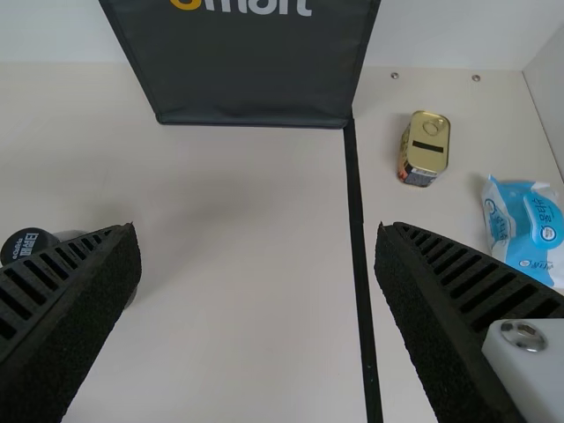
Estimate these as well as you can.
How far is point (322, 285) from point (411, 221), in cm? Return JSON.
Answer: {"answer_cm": 15.5}
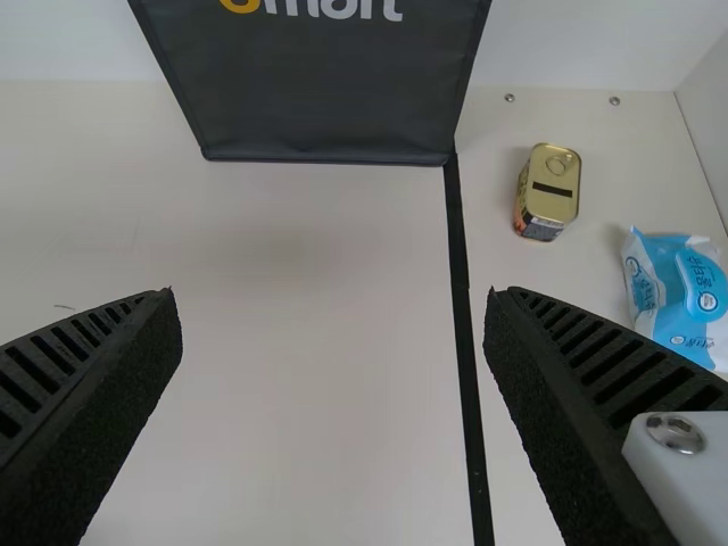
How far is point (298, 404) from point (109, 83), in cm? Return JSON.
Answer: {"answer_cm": 49.3}
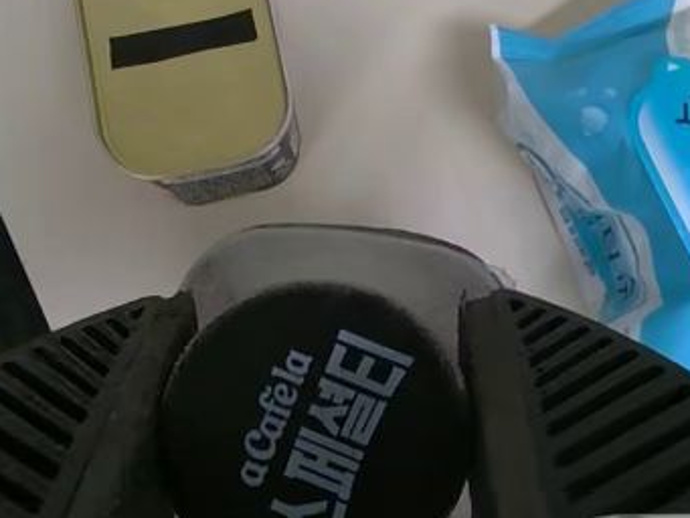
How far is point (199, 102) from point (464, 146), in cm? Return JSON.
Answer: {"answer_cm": 9.4}
